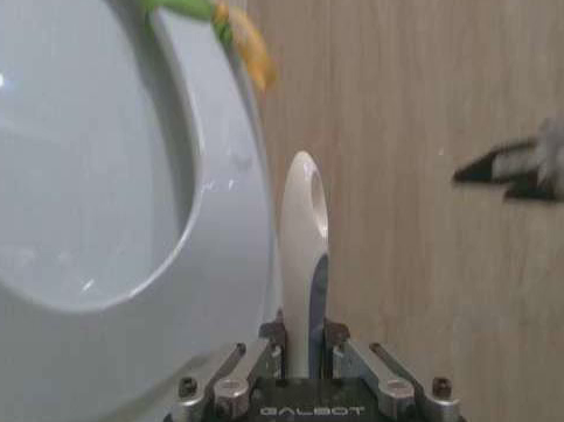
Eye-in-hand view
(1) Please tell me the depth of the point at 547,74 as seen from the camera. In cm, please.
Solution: Close to 53.7cm.
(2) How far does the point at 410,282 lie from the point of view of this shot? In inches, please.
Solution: Around 24.9in.
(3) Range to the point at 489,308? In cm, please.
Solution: It's 54.6cm away.
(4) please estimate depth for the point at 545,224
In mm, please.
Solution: 513mm or so.
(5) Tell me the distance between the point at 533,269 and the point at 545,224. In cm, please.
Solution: Around 5.0cm, point to point.
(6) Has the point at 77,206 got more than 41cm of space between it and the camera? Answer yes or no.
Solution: no
